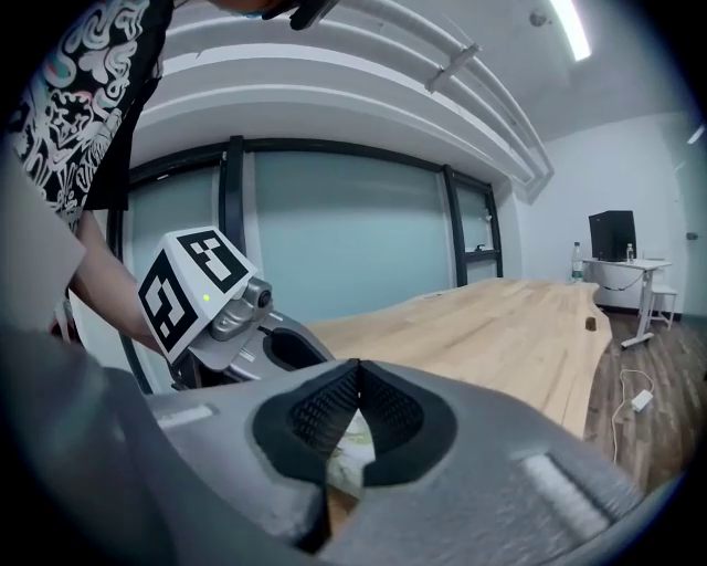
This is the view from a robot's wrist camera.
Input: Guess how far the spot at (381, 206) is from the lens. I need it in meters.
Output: 1.192
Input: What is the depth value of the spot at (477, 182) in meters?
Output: 1.594
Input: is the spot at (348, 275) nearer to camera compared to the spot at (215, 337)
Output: No.
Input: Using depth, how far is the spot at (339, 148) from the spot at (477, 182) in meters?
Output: 1.713
